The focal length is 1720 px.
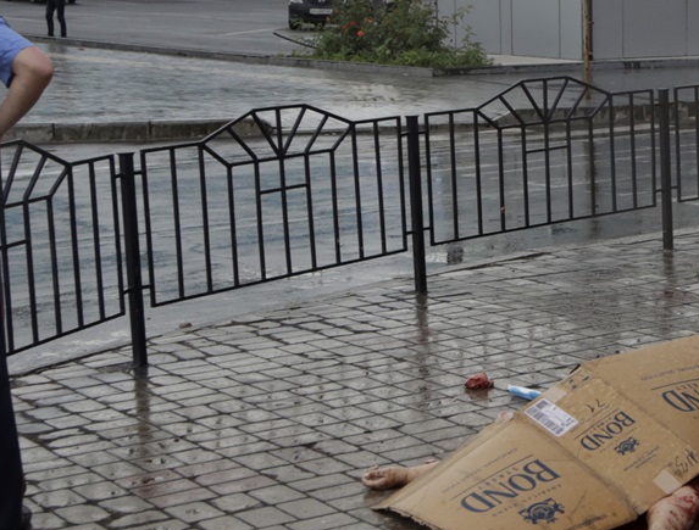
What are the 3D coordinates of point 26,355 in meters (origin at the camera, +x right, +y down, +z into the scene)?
(-1.62, 0.45, 8.55)

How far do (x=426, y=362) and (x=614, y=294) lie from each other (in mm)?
1880

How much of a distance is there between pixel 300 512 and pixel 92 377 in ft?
7.42

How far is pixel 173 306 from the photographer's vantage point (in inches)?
386

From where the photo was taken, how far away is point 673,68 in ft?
89.5

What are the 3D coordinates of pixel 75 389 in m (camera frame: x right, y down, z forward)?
(-1.21, 0.55, 7.54)

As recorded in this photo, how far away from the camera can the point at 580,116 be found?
11252mm

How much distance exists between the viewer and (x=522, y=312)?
8846 mm

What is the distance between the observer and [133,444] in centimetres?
665

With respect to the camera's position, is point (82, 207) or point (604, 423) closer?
point (604, 423)

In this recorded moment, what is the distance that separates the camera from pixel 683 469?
5.54 m

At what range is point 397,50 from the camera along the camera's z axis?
87.4ft

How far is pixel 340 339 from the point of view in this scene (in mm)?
8378

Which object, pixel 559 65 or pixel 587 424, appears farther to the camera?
pixel 559 65

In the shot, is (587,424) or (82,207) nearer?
(587,424)

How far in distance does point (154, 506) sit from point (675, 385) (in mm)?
1820

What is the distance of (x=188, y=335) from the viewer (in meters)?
8.60

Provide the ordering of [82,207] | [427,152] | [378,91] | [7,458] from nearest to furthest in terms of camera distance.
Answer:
[7,458] → [427,152] → [82,207] → [378,91]

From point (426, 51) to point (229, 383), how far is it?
19024 mm

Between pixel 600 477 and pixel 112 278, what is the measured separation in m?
5.53

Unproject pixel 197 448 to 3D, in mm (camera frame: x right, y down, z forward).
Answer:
(-582, 702, 6545)

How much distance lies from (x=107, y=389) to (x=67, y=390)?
18 cm

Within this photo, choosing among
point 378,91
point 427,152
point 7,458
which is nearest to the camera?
point 7,458
